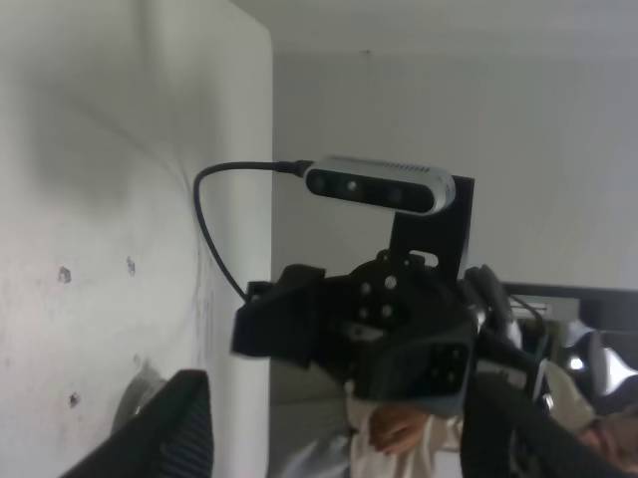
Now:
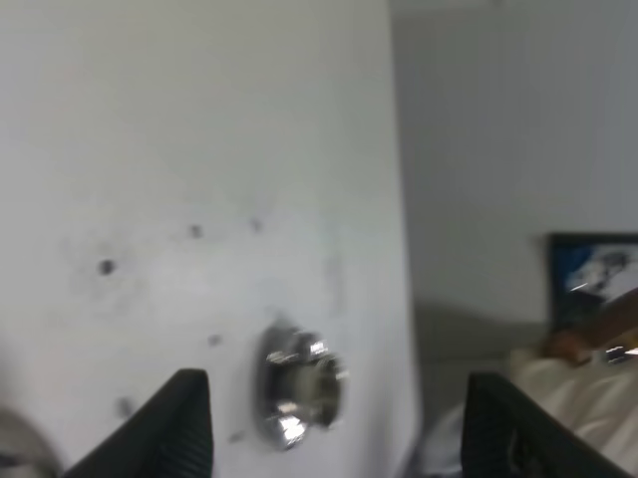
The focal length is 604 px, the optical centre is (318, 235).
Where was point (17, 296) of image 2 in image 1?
out of view
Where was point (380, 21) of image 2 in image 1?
[258, 59]
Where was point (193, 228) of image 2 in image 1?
[63, 271]
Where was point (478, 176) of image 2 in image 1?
[333, 217]
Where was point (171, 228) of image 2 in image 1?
[39, 271]
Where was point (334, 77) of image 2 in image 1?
[214, 111]
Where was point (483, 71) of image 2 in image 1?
[344, 117]
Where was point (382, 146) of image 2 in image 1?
[253, 184]
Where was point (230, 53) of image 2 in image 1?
[116, 78]
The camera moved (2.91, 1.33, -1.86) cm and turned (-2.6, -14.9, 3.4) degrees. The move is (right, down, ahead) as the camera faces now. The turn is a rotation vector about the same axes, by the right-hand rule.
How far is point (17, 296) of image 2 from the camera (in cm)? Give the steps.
Same point in image 1: out of view, so can't triangulate
Depth ≈ 25.2 cm
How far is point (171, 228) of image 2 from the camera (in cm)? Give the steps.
Same point in image 1: (39, 271)
Lens distortion: small
Corrected for the turn = (39, 271) rotated by (2.6, 14.9, -3.4) degrees = (215, 252)
Disparity in x = 215 - 171 = 44 px
Pixels from centre = 215 - 318 = -103 px
Depth = (focal length * move right - pixels from centre * move ahead) / disparity = (604 * 2.91 - (-103) * (-1.86)) / 44 = (1757.64 - 191.58) / 44 = 1566.06 / 44 = 35.6 cm
